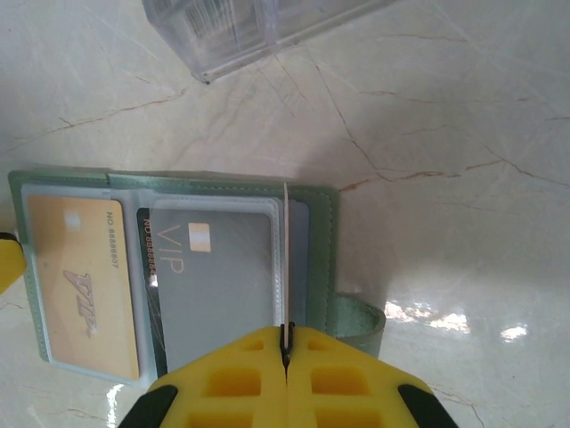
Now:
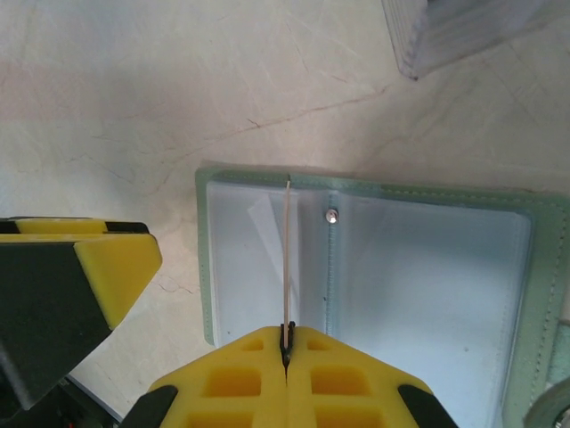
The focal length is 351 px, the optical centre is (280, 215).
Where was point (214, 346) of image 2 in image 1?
[52, 362]
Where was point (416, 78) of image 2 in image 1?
[207, 82]
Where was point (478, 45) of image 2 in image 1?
[253, 55]
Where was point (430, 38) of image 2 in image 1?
[215, 46]
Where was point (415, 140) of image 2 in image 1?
[213, 140]
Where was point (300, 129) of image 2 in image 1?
[112, 129]
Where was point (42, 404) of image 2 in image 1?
out of view
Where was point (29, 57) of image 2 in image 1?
out of view
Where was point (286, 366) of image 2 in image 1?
on the gripper
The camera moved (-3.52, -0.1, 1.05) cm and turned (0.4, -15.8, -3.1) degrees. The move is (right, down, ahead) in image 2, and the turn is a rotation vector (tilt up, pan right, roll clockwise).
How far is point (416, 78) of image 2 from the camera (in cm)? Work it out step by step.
Match in image 1: (207, 82)
Lens distortion: small
Without the rotation = (207, 82) rotated by (-0.4, 15.8, 3.1) degrees = (312, 86)
Disparity in x = 312 - 416 = -104 px
Pixels from centre = 312 - 280 = 32 px
Depth = (focal length * move right - pixels from centre * move ahead) / disparity = (351 * (-3.52) - 32 * 1.05) / (-104) = (-1235.52 - 33.6) / (-104) = -1269.12 / (-104) = 12.2 cm
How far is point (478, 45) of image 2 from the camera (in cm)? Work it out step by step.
Match in image 1: (253, 55)
Lens distortion: small
Without the rotation = (253, 55) rotated by (-0.4, 15.8, 3.1) degrees = (360, 56)
Disparity in x = 360 - 478 = -118 px
Pixels from centre = 360 - 280 = 80 px
Depth = (focal length * move right - pixels from centre * move ahead) / disparity = (351 * (-3.52) - 80 * 1.05) / (-118) = (-1235.52 - 84) / (-118) = -1319.52 / (-118) = 11.2 cm
